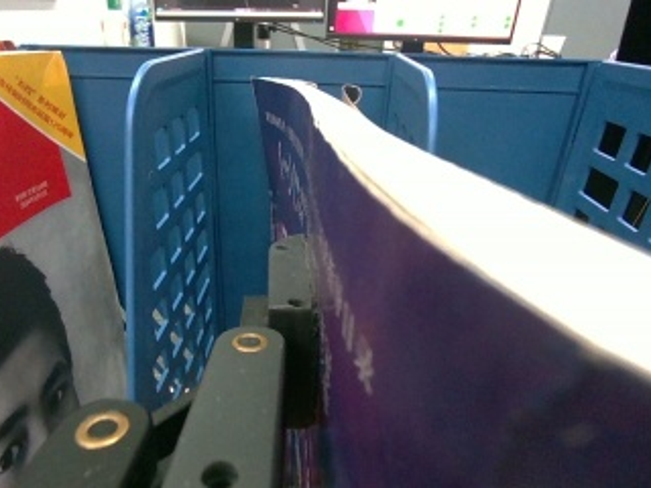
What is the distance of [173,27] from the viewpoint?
163.8cm

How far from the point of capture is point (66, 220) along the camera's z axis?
7.83 inches

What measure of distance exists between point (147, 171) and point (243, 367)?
0.278 ft

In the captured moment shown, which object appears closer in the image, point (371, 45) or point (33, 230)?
point (33, 230)

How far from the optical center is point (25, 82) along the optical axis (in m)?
0.172

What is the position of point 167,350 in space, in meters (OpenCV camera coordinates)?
(-0.058, 0.040, 0.159)

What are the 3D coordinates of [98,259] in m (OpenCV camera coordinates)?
(-0.120, 0.008, 0.223)

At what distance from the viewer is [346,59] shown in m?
0.190

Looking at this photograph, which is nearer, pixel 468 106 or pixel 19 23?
pixel 468 106

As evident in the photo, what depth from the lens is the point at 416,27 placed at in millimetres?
1498

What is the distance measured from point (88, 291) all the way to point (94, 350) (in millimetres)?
32

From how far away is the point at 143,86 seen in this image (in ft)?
0.404

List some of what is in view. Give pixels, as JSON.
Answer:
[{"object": "purple-covered magazine", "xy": [468, 336]}]

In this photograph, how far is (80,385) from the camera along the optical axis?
0.207 m

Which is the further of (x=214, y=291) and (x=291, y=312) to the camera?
(x=214, y=291)

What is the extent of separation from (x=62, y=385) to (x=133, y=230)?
0.389 feet

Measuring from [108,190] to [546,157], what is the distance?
21.0cm

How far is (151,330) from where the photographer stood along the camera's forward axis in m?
0.141
